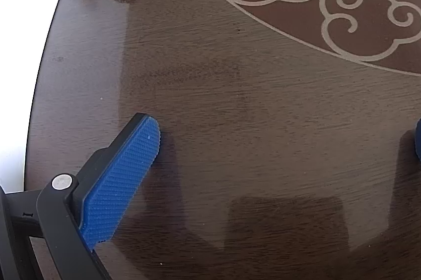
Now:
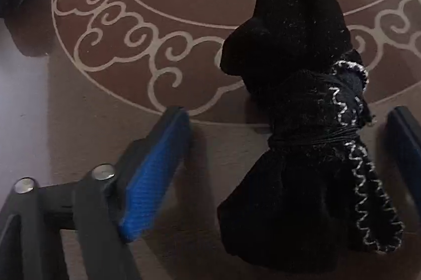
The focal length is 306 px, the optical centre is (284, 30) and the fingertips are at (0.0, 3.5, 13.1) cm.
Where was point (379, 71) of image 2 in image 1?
out of view
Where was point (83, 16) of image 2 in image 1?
out of view
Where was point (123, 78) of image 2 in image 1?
[289, 17]
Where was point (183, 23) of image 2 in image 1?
out of view
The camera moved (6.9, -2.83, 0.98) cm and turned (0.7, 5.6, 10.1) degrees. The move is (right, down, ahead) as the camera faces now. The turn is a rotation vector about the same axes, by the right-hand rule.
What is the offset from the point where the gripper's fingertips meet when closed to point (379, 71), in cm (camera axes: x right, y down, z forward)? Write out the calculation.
Same point in image 1: out of view, so can't triangulate
Depth: about 13.7 cm
Right of the camera: about 4.4 cm
Down from the camera: about 1.9 cm
From the fingertips = (right, down, depth) - fingertips = (4.4, 1.9, 13.7) - (0.0, 3.5, 13.1) = (4.4, -1.6, 0.6) cm
Would closing now pinch that exact spot? maybe
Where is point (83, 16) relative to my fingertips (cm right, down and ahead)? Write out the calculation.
Same point in image 1: out of view, so can't triangulate
Depth: about 16.5 cm
Right of the camera: about -12.8 cm
Down from the camera: about -0.9 cm
From the fingertips = (right, down, depth) - fingertips = (-12.8, -0.9, 16.5) - (0.0, 3.5, 13.1) = (-12.8, -4.4, 3.4) cm
Would closing now pinch that exact spot? no
